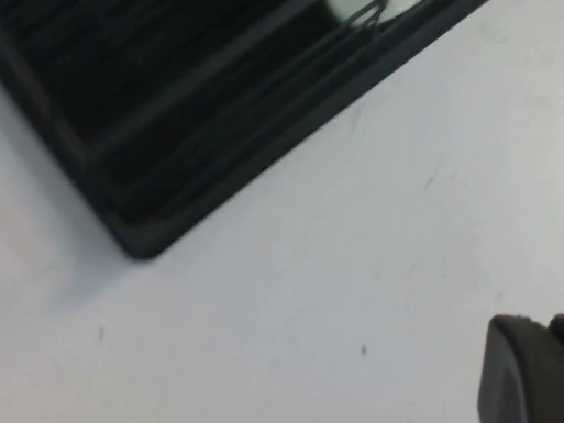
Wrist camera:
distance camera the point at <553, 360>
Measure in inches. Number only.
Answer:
3.7
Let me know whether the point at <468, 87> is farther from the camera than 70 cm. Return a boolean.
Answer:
false
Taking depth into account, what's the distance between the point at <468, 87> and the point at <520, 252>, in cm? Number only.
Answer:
12.8
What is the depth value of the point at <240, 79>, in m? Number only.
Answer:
0.479
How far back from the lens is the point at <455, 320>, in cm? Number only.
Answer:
40.7
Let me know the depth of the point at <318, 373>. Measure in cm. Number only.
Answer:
40.6
